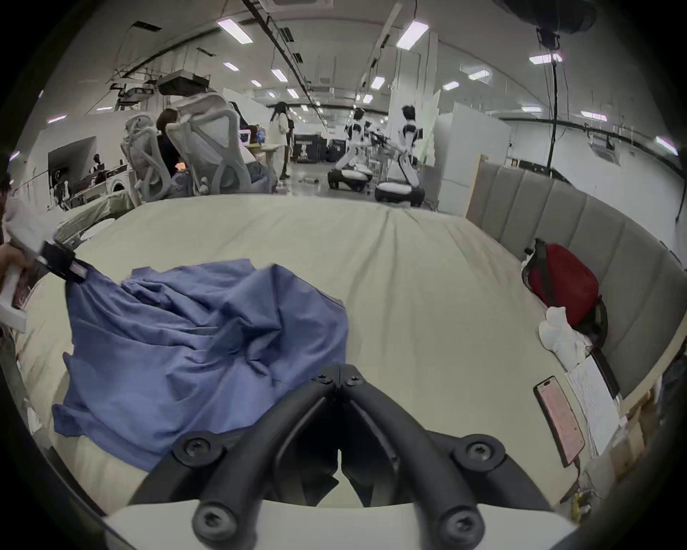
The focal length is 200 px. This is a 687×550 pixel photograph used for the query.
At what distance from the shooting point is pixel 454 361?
24.7cm

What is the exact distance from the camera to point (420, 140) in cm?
239.6

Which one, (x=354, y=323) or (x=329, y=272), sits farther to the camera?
(x=329, y=272)

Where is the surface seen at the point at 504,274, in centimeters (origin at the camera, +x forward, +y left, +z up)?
(48.1, -47.7, 0.2)

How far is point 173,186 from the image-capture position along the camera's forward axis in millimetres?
1106

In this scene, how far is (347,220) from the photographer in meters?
0.67

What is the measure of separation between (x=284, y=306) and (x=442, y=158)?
3.23 metres

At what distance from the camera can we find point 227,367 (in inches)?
7.62

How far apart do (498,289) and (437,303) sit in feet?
0.73

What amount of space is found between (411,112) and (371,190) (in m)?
1.63

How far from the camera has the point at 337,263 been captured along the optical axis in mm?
431

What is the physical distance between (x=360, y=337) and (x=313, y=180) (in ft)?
13.96

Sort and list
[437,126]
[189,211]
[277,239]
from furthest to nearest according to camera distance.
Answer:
[437,126]
[189,211]
[277,239]

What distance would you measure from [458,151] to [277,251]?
300.9 cm

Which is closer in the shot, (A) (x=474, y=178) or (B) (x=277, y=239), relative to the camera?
(B) (x=277, y=239)

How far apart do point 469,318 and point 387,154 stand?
347.6 cm

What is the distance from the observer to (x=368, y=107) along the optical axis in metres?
5.49

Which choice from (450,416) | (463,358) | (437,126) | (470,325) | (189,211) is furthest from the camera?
(437,126)

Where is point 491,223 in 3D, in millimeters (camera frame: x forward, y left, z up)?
(750, -672, 233)

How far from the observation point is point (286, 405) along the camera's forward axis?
69 mm

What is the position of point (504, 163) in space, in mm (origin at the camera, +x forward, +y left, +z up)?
(2111, -2417, 1680)

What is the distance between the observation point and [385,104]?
5297 millimetres

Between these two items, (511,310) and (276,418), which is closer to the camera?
(276,418)
